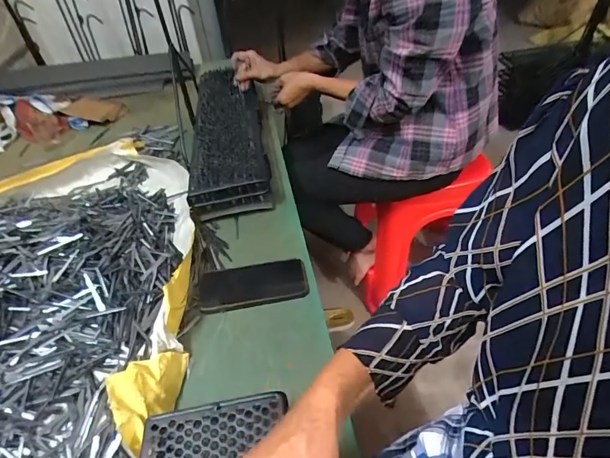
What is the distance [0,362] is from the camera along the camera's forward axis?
52.4 centimetres

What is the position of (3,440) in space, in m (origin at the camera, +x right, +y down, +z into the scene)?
(-0.346, 0.242, 0.442)

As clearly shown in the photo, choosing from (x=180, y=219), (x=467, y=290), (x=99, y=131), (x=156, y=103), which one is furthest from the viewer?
(x=156, y=103)

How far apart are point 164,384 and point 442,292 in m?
0.343

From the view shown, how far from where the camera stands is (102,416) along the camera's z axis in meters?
0.453

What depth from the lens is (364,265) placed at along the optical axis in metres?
1.244

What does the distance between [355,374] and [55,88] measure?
135.0cm

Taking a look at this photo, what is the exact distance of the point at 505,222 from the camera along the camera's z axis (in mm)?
305

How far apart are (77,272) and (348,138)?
642mm

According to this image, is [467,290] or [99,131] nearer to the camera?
[467,290]

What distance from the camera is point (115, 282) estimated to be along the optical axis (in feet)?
1.966

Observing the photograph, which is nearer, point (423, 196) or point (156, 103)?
point (423, 196)

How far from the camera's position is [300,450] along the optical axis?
288mm

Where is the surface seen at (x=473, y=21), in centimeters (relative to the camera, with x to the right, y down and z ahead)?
(30.4, -37.5, 69.8)

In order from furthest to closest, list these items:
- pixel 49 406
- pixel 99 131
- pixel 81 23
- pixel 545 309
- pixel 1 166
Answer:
pixel 81 23 > pixel 99 131 > pixel 1 166 > pixel 49 406 > pixel 545 309

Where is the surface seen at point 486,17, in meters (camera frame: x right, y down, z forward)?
(0.344, -0.400, 0.729)

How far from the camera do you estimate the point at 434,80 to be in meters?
0.772

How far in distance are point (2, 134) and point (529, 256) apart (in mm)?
1319

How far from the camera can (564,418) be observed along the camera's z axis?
0.248 metres

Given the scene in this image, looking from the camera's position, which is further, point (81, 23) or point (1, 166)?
point (81, 23)

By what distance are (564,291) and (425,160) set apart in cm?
64.2

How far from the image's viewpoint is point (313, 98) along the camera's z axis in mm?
942

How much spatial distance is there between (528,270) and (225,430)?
0.318m
